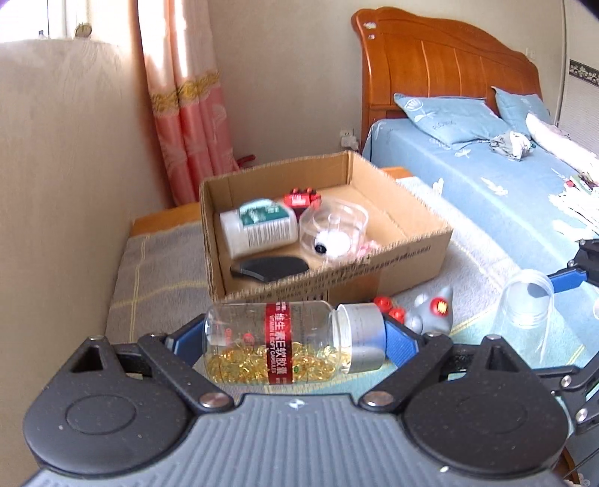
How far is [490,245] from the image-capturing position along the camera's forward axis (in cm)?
35.4

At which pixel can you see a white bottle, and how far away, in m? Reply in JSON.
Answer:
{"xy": [258, 227], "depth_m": 0.307}

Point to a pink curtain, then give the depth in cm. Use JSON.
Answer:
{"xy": [187, 112], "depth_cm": 59.6}

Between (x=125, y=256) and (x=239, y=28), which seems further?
(x=239, y=28)

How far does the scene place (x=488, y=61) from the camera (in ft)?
3.82

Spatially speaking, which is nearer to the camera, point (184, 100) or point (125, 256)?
point (125, 256)

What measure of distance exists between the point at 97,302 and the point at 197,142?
511 millimetres

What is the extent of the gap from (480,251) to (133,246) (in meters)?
0.53

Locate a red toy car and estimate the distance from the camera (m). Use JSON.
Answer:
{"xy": [301, 199], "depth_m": 0.388}

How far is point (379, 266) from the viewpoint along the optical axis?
0.826 ft

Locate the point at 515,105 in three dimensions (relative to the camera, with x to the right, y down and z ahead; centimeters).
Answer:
(141.2, -94.1, 119.2)

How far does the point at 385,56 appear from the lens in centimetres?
107.2

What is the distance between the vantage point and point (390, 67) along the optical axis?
1.10 meters

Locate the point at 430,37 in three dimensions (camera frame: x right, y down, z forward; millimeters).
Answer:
(736, -1177, 1061)

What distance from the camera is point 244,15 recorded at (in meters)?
0.93

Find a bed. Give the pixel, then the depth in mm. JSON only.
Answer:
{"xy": [487, 180], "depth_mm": 751}

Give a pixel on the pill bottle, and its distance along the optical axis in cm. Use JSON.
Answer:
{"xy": [288, 343], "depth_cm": 12.1}

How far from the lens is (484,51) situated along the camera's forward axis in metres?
1.13

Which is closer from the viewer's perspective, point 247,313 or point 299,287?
point 247,313

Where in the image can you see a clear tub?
(333, 234)

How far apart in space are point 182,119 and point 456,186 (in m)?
0.85

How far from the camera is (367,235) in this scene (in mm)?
363

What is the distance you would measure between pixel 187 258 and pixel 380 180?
0.961 feet
